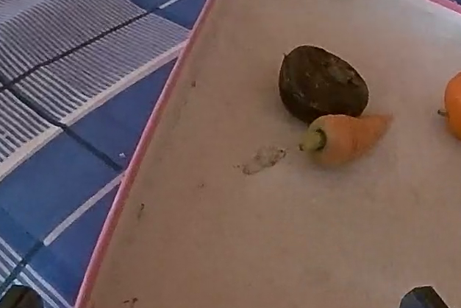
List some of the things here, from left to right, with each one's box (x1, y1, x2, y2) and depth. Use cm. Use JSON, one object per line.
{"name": "dark brown avocado", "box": [279, 45, 368, 125], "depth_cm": 20.1}
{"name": "orange carrot", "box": [299, 114, 393, 167], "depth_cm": 18.0}

